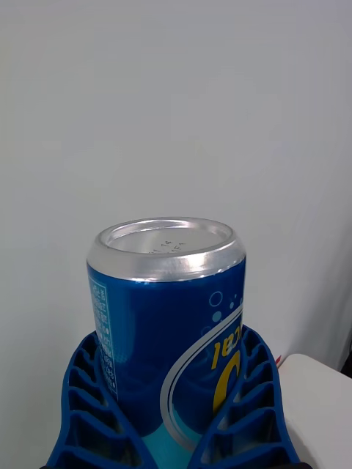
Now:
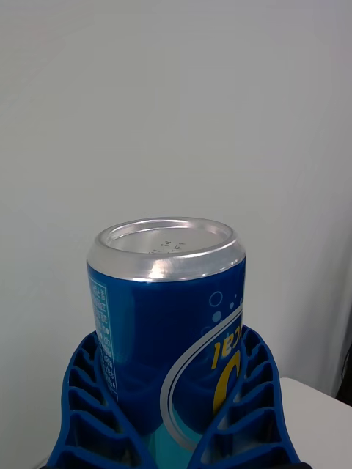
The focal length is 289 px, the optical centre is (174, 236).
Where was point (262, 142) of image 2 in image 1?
[292, 167]
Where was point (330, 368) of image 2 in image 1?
[337, 344]
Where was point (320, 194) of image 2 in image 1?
[340, 199]
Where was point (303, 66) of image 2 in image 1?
[334, 92]
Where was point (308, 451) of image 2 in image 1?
[313, 412]
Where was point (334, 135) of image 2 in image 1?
out of view
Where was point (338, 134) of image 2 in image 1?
out of view
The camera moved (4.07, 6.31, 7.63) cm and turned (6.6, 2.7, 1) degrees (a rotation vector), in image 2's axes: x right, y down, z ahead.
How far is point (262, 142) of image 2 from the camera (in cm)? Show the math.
Same point in image 1: (292, 167)
Lens distortion: small
With the camera's turn undone = (292, 167) rotated by (-6.6, -2.7, -1) degrees = (273, 200)
Shift in y = 200 - 142 = 58 px
Pixels from centre = 200 - 236 = -36 px
Depth = (focal length * move down - pixels from centre * move ahead) / shift = (289 * 6.31 - (-36) * 7.63) / 58 = (1823.59 - (-274.68)) / 58 = 2098.27 / 58 = 36.2 cm
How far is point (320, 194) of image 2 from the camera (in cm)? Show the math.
Same point in image 1: (340, 199)
Lens distortion: small
With the camera's turn undone = (340, 199) rotated by (-6.6, -2.7, -1) degrees = (321, 230)
Shift in y = 230 - 194 = 36 px
Pixels from centre = 230 - 236 = -6 px
Depth = (focal length * move down - pixels from centre * move ahead) / shift = (289 * 6.31 - (-6) * 7.63) / 36 = (1823.59 - (-45.78)) / 36 = 1869.37 / 36 = 51.9 cm
